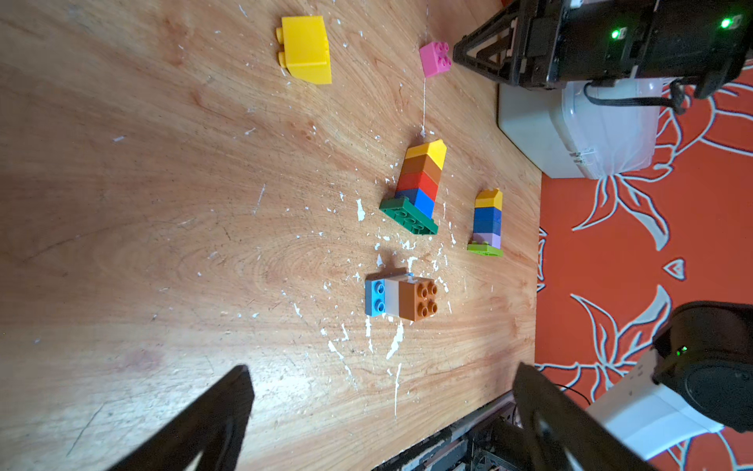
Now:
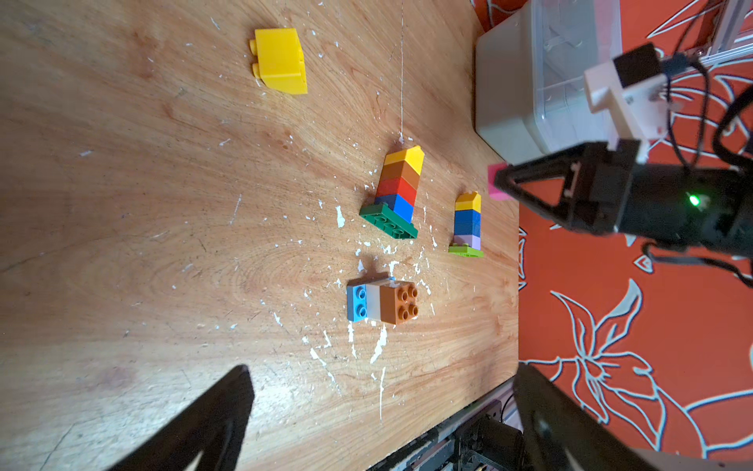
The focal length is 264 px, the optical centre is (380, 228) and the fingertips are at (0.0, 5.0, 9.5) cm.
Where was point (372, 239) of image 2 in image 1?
[391, 233]
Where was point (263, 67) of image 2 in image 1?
[289, 56]
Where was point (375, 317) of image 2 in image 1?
[392, 312]
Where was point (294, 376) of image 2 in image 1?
[312, 368]
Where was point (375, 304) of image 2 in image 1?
[393, 300]
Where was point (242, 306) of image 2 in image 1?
[263, 295]
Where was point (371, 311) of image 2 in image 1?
[389, 307]
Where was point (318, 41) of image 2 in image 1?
[343, 30]
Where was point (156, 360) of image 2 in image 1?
[181, 345]
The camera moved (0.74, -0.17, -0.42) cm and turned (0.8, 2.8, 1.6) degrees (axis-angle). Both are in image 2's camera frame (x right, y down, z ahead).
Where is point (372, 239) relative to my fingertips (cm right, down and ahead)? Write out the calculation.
Same point in image 1: (391, 233)
Lens distortion: small
Without the rotation = (391, 233) rotated by (-0.8, -2.8, -1.6) degrees = (378, 237)
Shift in x = 378 − 372 = 6 px, too small to triangulate
Depth by eye ≈ 28.9 cm
Right of the camera = (x − centre x) × depth / focal length = (372 − 380) × 28.9 / 264 = -0.9 cm
Down from the camera = (y − centre y) × depth / focal length = (239 − 228) × 28.9 / 264 = 1.2 cm
From the fingertips = (right, down, depth) − fingertips = (-0.9, 1.2, 28.9) − (0.0, 5.0, 9.5) = (-0.9, -3.8, 19.4) cm
If I closed now, would that point be between the fingertips? no
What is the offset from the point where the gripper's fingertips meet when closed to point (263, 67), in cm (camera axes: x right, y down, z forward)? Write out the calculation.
Same point in image 1: (289, 56)
Lens distortion: small
Without the rotation = (289, 56) rotated by (-0.8, -2.8, -1.6) degrees = (270, 61)
Shift in x = 270 − 263 = 7 px, too small to triangulate
Depth by eye ≈ 19.1 cm
Right of the camera ≈ -8.5 cm
Down from the camera ≈ -10.9 cm
From the fingertips = (right, down, depth) − fingertips = (-8.5, -10.9, 19.1) − (0.0, 5.0, 9.5) = (-8.5, -15.9, 9.6) cm
If I closed now, would that point be between the fingertips? no
